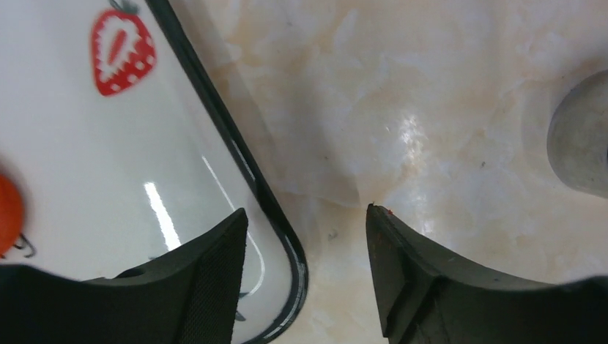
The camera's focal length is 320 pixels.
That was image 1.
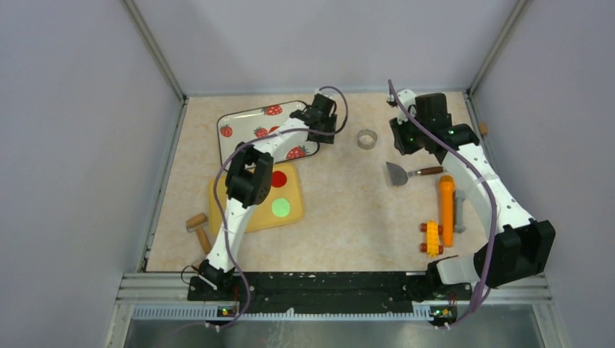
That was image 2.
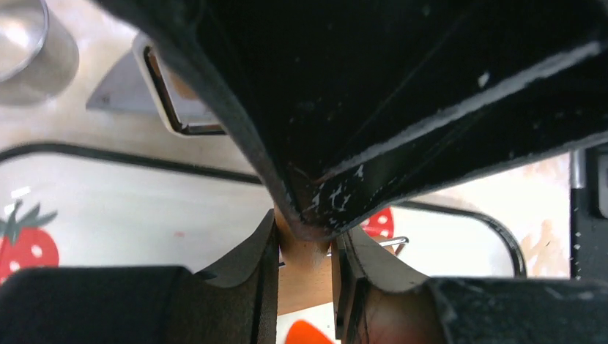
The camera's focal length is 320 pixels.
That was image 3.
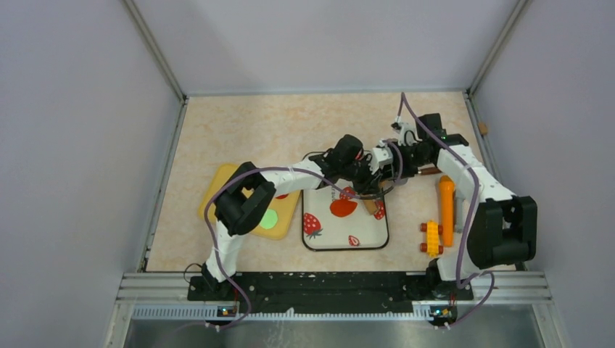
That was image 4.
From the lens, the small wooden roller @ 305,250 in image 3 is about 12.0 cm away.
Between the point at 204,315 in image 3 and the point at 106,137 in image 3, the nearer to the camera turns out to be the point at 204,315 in image 3.
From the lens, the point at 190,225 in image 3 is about 20.1 cm away.
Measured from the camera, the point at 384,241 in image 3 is 22.1 cm away.
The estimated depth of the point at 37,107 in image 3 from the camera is 19.7 cm.
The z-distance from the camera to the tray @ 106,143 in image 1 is 15.6 cm.
